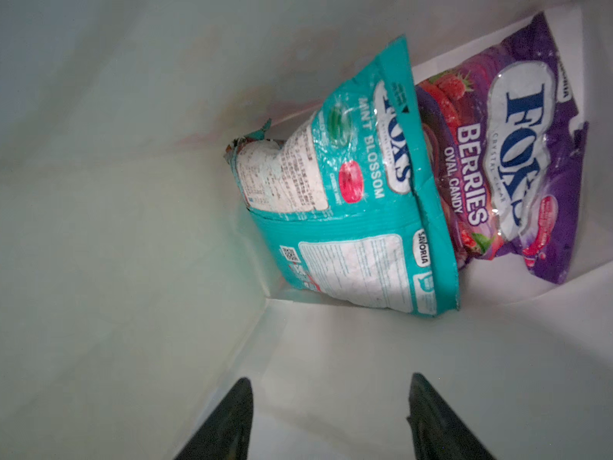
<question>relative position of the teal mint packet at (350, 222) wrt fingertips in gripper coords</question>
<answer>1.6 cm to the right / 2.8 cm up / 7.8 cm forward</answer>
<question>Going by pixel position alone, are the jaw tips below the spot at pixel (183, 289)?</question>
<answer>yes</answer>
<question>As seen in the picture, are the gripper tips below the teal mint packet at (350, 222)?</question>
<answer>yes</answer>
